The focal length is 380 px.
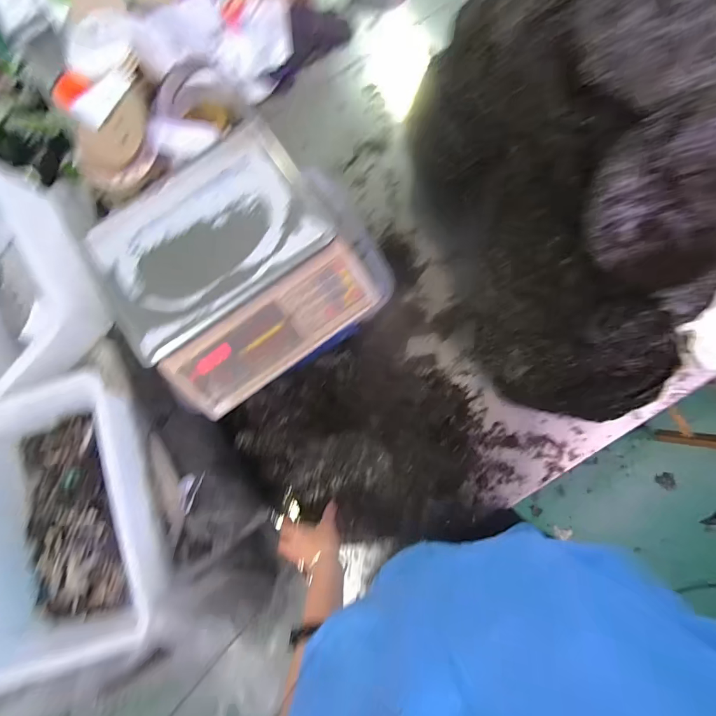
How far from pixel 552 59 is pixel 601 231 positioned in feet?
0.67

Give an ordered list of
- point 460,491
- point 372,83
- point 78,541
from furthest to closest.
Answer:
point 372,83 > point 460,491 > point 78,541

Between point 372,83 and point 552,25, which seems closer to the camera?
point 552,25

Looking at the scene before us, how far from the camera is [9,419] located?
1.910 ft

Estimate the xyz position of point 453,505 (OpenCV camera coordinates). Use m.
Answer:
(0.178, 0.277, 0.709)

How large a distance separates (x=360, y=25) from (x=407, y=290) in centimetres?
66.7

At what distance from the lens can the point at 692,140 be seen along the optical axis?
41.6 cm

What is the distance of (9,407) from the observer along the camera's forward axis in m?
0.58

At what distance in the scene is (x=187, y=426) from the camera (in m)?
0.65

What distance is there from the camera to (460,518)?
2.320 feet

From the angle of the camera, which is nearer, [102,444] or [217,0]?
[102,444]

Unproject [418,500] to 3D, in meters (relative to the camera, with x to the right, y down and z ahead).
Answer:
(0.113, 0.266, 0.709)

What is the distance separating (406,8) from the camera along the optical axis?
892 mm

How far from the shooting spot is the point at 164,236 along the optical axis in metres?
0.53

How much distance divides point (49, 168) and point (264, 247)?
134.6 cm

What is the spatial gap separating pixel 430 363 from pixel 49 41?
1.25 m

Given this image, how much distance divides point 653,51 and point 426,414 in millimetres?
572

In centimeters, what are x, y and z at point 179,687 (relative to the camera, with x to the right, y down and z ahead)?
(-43.0, 79.0, 90.9)

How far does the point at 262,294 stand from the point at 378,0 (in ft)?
2.83

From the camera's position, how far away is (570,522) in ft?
4.24

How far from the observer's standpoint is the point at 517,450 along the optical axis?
2.351ft

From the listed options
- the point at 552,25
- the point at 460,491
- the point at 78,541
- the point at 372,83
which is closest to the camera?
the point at 552,25

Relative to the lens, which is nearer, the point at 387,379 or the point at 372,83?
the point at 387,379
